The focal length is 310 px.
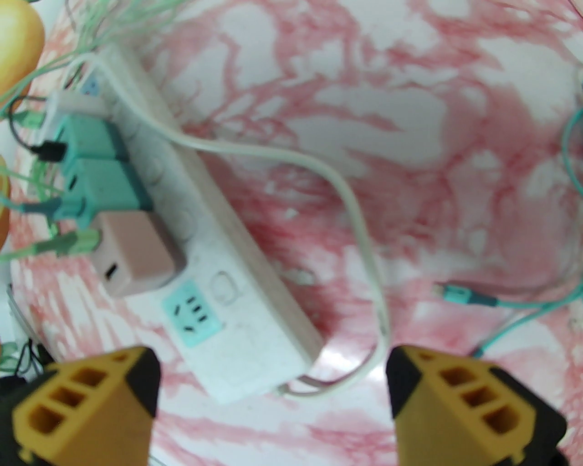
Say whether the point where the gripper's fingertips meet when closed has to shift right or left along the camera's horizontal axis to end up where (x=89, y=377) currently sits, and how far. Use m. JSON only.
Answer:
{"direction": "left", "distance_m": 0.058}

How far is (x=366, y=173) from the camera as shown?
0.501 feet

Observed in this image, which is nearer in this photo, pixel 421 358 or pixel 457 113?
pixel 421 358

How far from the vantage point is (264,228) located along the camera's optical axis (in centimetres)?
17.8

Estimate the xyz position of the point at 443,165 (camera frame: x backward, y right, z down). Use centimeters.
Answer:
(-13.5, 8.7, -2.8)

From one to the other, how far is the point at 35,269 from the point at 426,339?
1.602 ft

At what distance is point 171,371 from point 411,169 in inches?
9.01

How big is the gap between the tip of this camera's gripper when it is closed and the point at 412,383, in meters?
0.043

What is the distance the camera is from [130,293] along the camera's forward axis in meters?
0.134

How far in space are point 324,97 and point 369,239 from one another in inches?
3.23

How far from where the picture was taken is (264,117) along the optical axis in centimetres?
17.6

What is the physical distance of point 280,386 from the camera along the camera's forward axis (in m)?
0.173

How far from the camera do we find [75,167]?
0.463 feet

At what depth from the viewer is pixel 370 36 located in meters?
0.146

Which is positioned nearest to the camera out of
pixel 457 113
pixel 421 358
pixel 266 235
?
pixel 421 358

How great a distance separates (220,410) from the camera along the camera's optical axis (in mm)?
200

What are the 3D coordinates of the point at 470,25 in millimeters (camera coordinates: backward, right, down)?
(-118, 117, -116)

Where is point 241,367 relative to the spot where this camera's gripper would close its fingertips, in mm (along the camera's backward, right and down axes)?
(-63, -20, 33)

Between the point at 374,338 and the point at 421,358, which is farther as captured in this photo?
the point at 374,338

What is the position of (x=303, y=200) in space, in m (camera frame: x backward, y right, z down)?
(-0.168, 0.016, -0.011)

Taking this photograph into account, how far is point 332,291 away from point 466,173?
9.7cm

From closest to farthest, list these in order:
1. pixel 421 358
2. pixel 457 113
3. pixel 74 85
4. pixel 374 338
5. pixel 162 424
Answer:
pixel 421 358 < pixel 457 113 < pixel 374 338 < pixel 162 424 < pixel 74 85

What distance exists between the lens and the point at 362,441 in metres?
0.154

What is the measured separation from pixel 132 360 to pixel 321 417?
14.7cm

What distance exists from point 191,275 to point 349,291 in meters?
0.088

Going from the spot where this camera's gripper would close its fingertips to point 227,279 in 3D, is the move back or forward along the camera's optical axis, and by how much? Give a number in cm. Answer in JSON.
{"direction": "forward", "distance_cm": 6.4}

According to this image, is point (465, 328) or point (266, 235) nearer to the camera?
point (465, 328)
